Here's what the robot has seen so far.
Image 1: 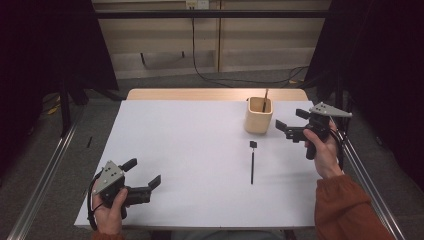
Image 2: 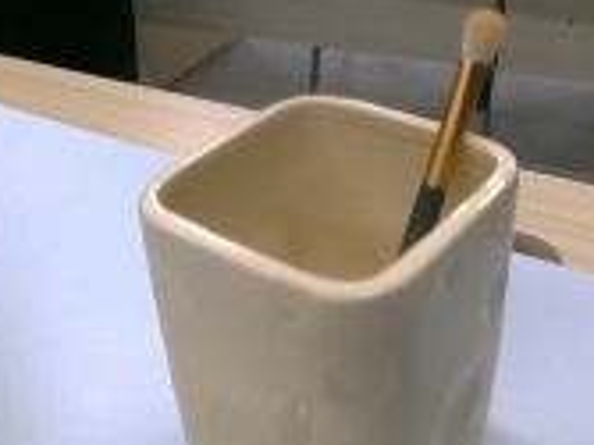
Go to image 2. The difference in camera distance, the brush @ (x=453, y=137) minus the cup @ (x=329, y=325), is 4.3 cm.
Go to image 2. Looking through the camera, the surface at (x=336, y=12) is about 159.4 cm away.
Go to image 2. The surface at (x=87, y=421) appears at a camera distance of 28.5 cm.
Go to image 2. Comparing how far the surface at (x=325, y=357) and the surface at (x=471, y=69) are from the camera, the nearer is the surface at (x=325, y=357).
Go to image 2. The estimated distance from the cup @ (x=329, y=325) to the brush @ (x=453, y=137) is 7.3 cm.
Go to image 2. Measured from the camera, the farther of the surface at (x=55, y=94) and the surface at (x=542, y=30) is the surface at (x=542, y=30).
